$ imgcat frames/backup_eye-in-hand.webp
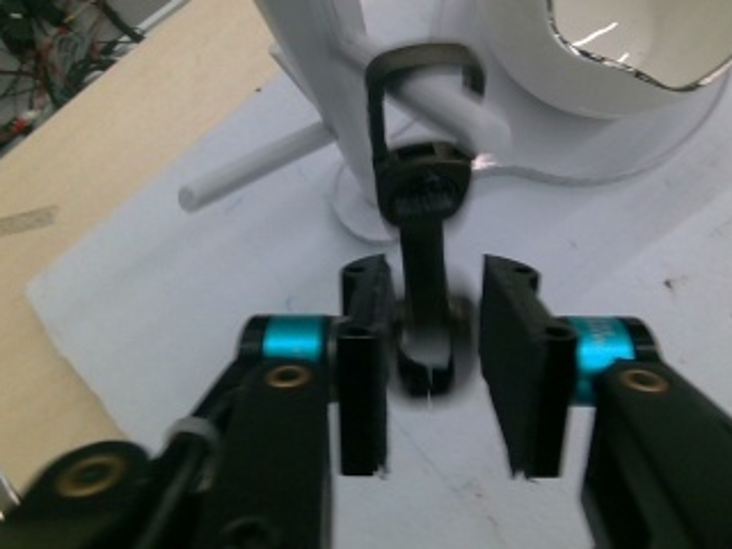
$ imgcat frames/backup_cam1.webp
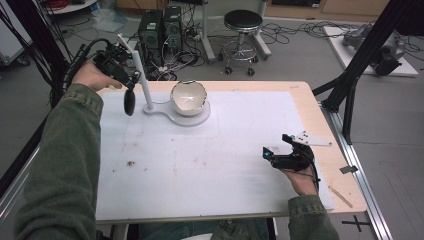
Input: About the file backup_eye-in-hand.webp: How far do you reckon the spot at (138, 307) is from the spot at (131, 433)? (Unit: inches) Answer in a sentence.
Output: distance from the spot at (138, 307) to the spot at (131, 433) is roughly 2.9 in
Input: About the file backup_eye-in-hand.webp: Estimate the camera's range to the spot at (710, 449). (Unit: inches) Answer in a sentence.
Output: By my estimate, the spot at (710, 449) is 2.2 in from the camera.
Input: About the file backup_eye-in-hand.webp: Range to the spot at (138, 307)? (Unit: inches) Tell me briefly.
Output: The spot at (138, 307) is at a depth of 12.0 in.
